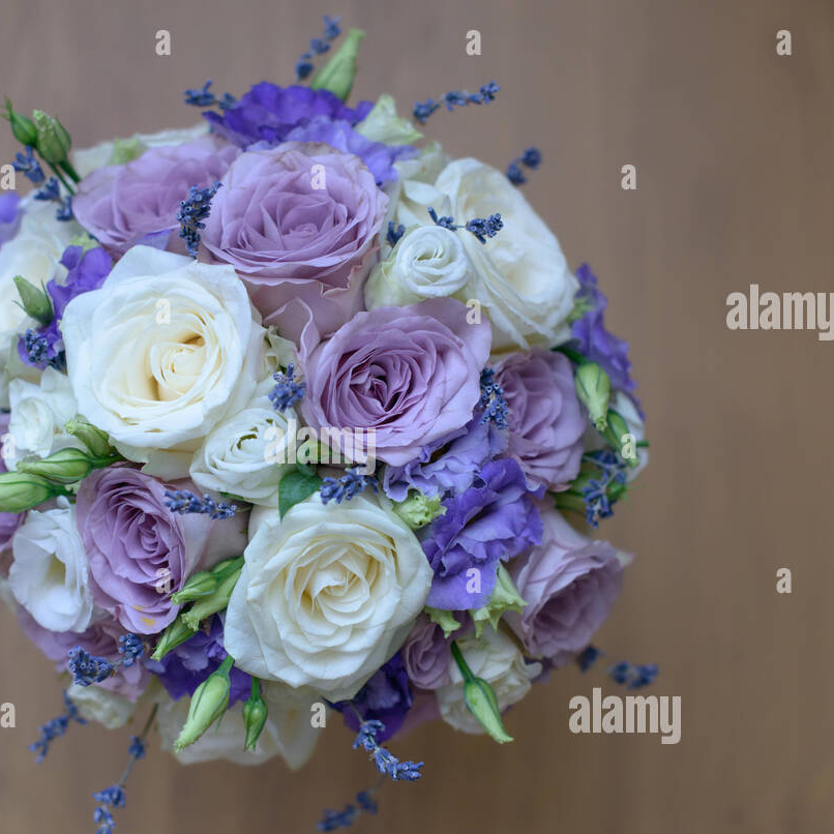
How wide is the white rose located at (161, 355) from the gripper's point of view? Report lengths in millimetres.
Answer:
67 millimetres.
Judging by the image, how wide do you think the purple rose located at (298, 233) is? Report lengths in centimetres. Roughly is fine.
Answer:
6 centimetres.
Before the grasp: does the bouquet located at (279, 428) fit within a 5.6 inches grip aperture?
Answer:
Nope.
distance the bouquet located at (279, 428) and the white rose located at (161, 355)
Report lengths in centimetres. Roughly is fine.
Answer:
4 centimetres.
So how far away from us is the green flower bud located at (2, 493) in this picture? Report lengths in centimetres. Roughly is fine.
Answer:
39 centimetres.
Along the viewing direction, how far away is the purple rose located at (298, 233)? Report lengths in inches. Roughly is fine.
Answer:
16 inches.
